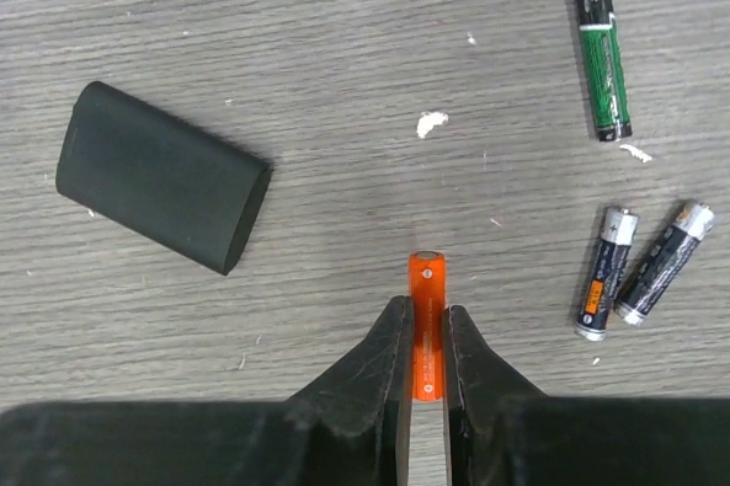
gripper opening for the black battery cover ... 3.9 cm.
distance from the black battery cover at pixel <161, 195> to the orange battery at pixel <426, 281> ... 9.3 cm.
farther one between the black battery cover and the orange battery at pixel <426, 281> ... The black battery cover.
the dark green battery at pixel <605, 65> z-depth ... 15.0 cm.
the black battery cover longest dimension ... 6.3 cm.
